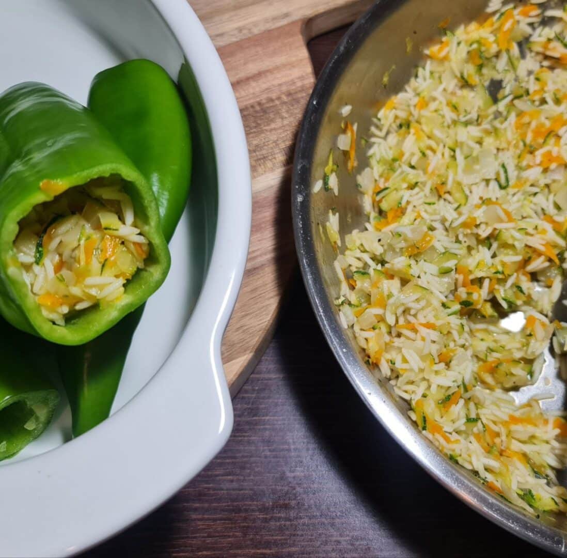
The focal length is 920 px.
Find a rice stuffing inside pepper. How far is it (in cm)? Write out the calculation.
Position in the image: (80, 248)
Edges: (41, 307), (122, 185)
Apparent span = sqrt((122 - 41)^2 + (307 - 185)^2) = 146 px
Real span ≈ 5.4 cm
Distance from the camera = focal length * real span / apparent span = 920 * 5.4 / 146 = 34.0 cm
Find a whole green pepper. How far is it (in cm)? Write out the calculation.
Position in the image: (169, 179)
Edges: (90, 428), (157, 65)
Apparent span = sqrt((157 - 90)^2 + (428 - 65)^2) = 369 px
Real span ≈ 15.1 cm
Distance from the camera = focal length * real span / apparent span = 920 * 15.1 / 369 = 37.6 cm
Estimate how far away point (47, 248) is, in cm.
33.7
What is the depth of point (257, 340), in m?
0.430
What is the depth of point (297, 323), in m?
0.481
